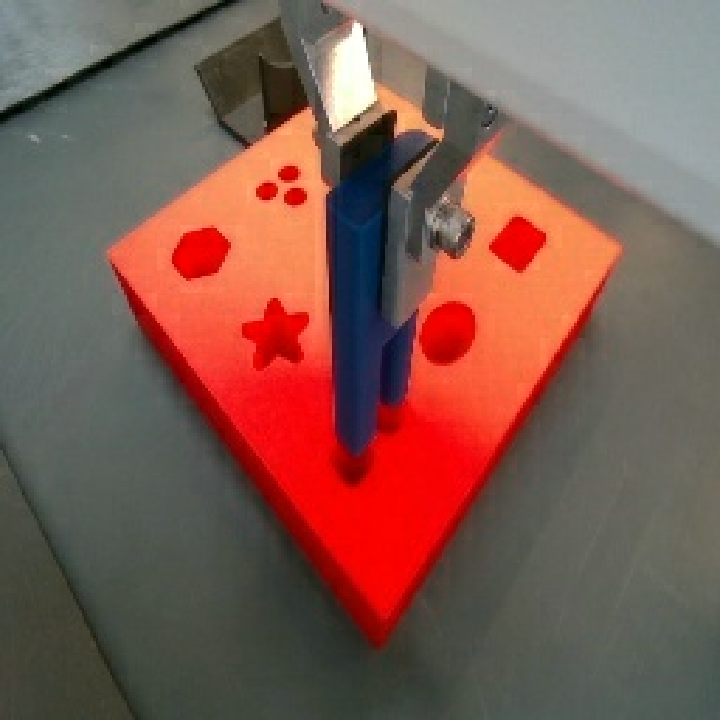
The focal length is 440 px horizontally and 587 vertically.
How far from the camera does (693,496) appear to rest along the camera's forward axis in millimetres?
253

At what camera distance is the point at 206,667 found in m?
0.21

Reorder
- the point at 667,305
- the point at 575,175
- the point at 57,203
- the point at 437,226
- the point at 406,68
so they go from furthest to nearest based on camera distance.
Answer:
the point at 406,68 > the point at 575,175 > the point at 57,203 > the point at 667,305 > the point at 437,226

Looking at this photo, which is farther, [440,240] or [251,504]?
[251,504]

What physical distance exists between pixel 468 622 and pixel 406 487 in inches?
2.68

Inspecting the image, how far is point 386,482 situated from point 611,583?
13.3 cm

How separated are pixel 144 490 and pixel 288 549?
0.09 metres

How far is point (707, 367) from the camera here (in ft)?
0.97

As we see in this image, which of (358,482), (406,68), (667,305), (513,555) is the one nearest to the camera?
(358,482)

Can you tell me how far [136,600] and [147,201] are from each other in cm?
24.7

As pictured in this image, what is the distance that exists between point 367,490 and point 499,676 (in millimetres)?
95

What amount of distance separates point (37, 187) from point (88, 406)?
0.20 meters

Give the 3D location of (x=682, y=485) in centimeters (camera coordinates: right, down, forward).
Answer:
(19.4, 5.4, 25.6)

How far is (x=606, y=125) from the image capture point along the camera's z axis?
0.06 meters

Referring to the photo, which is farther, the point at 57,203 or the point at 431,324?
the point at 57,203

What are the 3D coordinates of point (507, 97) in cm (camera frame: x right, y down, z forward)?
(2.4, -3.1, 6.8)

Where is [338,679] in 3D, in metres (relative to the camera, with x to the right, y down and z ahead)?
(-0.006, 0.114, 0.210)

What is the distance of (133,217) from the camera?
35.7 centimetres

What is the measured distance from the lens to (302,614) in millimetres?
223

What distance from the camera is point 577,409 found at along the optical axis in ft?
0.91

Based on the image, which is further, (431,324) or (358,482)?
(431,324)

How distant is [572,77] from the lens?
6.1 centimetres

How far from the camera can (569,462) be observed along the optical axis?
0.26 metres
